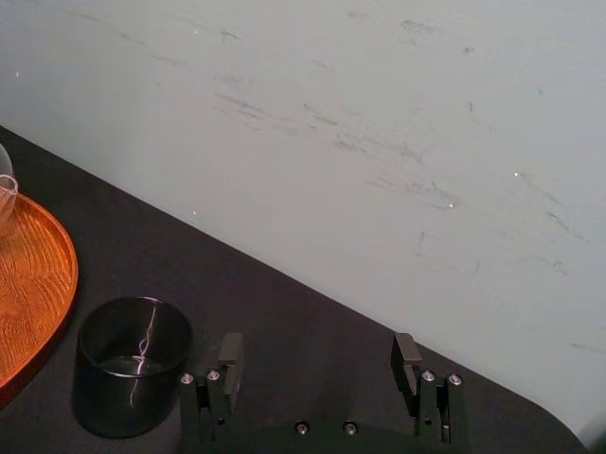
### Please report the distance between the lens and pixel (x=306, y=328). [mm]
366

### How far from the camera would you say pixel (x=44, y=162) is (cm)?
46.4

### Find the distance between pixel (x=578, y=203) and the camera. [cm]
33.3

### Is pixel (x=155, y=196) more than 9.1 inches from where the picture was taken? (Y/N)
Y.

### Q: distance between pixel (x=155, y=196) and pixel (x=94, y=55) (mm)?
176

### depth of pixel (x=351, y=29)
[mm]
341

